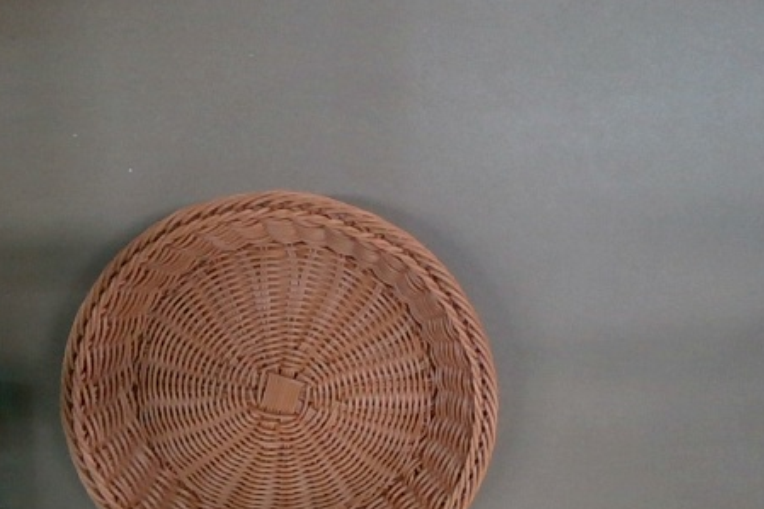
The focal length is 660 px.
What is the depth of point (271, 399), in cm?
48.4
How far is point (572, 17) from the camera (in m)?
0.44
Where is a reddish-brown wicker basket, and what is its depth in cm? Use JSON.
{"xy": [279, 385], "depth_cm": 48.1}
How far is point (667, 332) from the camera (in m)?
0.48
